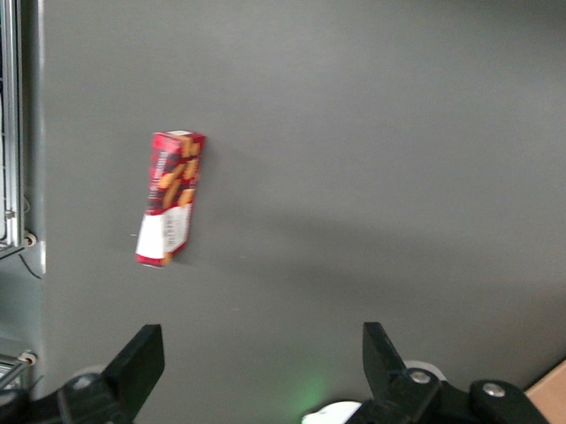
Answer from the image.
The z-distance from the camera to the red cookie box @ (170, 198) is 21.3 inches.
Of the spot at (170, 364) and the spot at (154, 208), the shallower in depth is the spot at (154, 208).
The camera is separated from the spot at (70, 271) by 26.6 inches.
The spot at (455, 306) has a depth from the camera of 24.9 inches.
Relative to the camera, the tabletop @ (371, 177) sits at a depth of 22.8 inches.
The actual distance between the tabletop @ (371, 177) and the red cookie box @ (170, 198) is close to 13.1 inches.
The spot at (120, 78) and the spot at (170, 364) are 22.3 inches apart.
